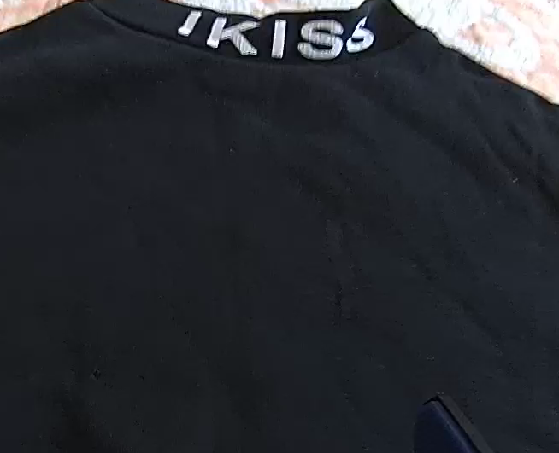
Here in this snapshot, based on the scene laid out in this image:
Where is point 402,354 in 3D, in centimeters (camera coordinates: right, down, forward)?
(4.0, 4.0, 16.3)

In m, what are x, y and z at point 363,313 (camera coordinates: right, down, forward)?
(0.028, 0.028, 0.169)

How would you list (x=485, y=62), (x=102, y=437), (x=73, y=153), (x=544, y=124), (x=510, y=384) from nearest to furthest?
(x=102, y=437) → (x=510, y=384) → (x=73, y=153) → (x=544, y=124) → (x=485, y=62)

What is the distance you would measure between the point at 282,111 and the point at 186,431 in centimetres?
12.7

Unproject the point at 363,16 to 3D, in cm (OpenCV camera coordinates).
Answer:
(4.1, -9.6, 22.8)

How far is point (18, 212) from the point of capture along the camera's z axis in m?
0.171

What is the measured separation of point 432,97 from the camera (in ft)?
0.705

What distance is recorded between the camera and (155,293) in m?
0.165

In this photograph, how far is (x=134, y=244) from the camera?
6.77 inches

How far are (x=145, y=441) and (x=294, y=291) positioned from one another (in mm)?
67

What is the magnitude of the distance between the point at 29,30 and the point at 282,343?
174 mm

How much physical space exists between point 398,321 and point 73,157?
0.130m

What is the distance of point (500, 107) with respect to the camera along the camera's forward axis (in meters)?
0.225

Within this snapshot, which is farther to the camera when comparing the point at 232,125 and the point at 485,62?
the point at 485,62

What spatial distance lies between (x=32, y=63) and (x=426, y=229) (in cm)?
17.2

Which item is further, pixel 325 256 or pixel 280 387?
pixel 325 256

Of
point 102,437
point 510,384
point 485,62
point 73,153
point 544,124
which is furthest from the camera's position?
point 485,62

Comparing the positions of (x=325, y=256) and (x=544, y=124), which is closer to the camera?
(x=325, y=256)

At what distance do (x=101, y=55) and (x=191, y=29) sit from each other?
0.042m

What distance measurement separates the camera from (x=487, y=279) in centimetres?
18.0

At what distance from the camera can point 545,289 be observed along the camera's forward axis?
7.21 inches

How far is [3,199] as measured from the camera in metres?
0.173

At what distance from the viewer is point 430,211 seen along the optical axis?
19.4 cm
